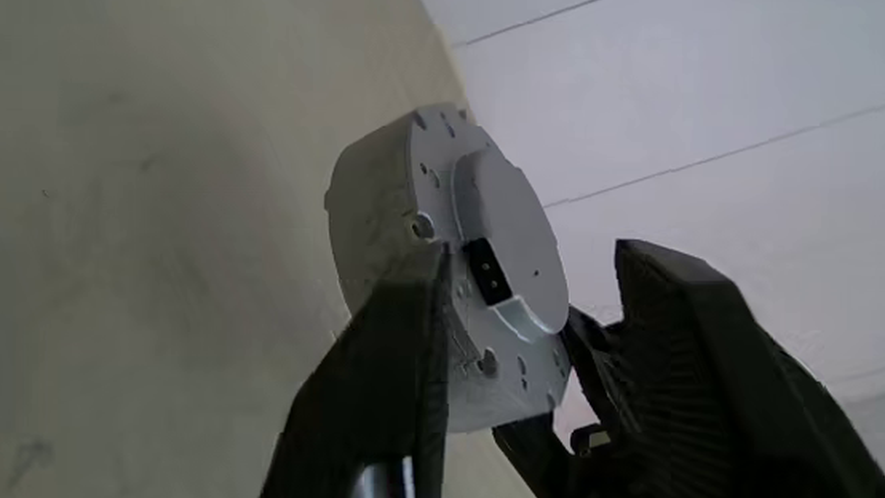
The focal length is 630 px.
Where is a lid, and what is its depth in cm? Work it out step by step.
Position in the image: (494, 262)
Edges: (380, 127), (526, 419)
Size in pixels = √((526 − 380)² + (419 − 127)²) = 326 px
Real size ≈ 8.4 cm
Distance from the camera = focal length × real size ÷ size in pixels = 630 × 8.4 ÷ 326 = 16.2 cm
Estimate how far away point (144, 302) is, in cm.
19.0
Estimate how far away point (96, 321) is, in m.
0.170
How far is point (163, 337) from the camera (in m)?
0.193
